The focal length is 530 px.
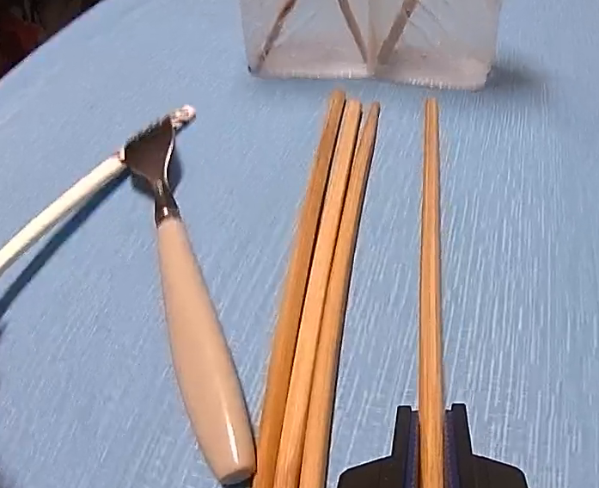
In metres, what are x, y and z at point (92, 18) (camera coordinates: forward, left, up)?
(0.440, 0.205, 0.210)

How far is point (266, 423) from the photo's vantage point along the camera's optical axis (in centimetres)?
13.7

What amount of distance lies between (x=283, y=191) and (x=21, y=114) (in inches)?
8.49

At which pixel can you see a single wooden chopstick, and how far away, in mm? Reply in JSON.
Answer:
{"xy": [430, 266], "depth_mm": 174}

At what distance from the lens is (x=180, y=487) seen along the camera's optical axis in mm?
129

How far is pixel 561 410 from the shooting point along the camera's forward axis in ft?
0.427

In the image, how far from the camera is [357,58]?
11.07 inches

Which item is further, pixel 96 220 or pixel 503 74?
pixel 503 74

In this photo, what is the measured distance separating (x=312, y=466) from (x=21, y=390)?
10.5cm

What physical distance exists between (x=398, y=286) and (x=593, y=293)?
2.68 inches

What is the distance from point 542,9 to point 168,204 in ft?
1.103

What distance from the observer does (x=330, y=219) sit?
0.195m

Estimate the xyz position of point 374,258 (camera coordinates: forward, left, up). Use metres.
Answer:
(0.182, -0.026, -0.005)

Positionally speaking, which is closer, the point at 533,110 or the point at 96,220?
the point at 96,220

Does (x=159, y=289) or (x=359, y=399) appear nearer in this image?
(x=359, y=399)

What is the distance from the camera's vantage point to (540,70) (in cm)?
28.5

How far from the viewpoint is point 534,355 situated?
14.5cm

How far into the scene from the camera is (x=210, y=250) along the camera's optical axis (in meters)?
0.194
